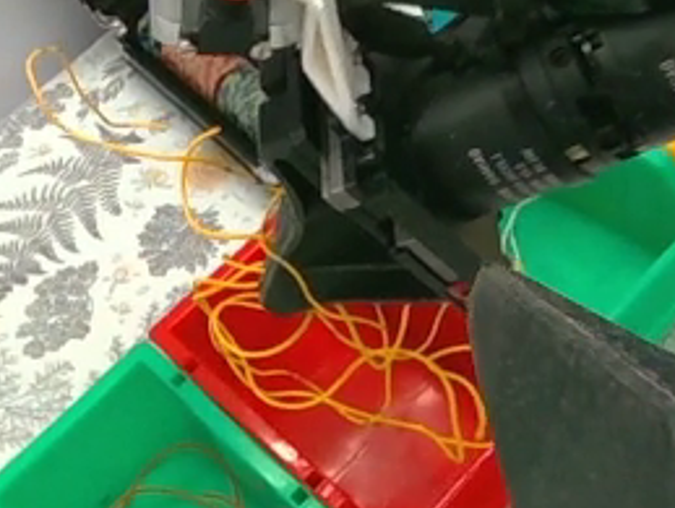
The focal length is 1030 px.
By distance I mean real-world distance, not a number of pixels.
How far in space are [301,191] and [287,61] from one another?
41mm

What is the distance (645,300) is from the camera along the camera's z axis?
1.737ft

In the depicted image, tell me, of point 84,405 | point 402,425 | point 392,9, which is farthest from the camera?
point 402,425

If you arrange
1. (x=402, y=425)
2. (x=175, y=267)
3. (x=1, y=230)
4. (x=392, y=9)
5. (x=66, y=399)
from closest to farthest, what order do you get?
(x=392, y=9) < (x=402, y=425) < (x=66, y=399) < (x=175, y=267) < (x=1, y=230)

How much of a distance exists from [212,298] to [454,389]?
0.451ft

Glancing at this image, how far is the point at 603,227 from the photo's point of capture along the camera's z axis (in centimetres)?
60.4

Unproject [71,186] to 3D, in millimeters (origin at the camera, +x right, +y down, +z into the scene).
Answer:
(-189, -48, 712)

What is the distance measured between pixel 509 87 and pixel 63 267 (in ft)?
1.47

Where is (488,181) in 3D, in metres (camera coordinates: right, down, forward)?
(0.043, -0.022, 0.307)

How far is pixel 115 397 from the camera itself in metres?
0.52

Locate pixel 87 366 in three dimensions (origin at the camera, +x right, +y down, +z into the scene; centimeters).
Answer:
(-15.5, 6.9, 62.5)

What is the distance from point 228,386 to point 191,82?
26.7 cm

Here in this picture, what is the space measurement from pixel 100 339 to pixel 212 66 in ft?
0.65

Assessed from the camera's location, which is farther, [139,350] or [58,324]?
[58,324]

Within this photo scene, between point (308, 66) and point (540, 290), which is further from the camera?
point (308, 66)

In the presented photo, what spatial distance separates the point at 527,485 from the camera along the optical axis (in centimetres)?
13.3

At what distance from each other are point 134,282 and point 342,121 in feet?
1.28

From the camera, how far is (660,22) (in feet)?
0.88

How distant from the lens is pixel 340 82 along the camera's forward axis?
28.0cm

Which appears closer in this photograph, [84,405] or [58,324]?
[84,405]

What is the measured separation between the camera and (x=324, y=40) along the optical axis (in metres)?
0.27

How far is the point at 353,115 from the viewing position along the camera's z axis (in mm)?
288

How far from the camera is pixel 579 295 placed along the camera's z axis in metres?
0.58
